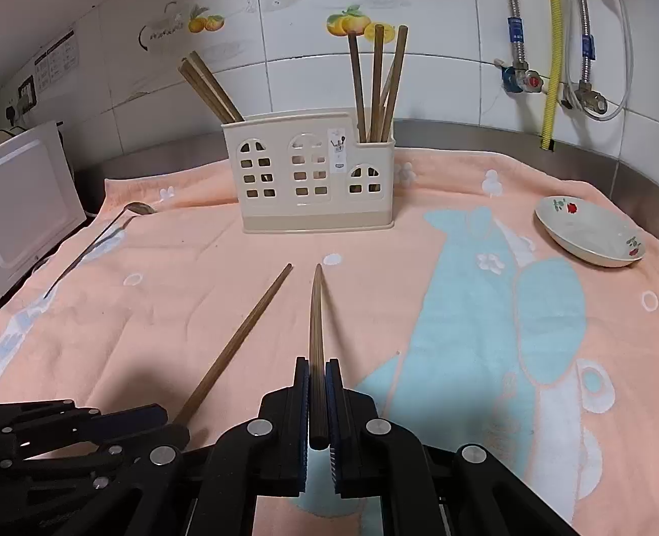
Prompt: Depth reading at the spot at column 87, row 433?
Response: 11.4 centimetres

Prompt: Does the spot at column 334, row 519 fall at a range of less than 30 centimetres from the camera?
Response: Yes

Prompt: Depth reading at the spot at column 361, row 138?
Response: 31.6 centimetres

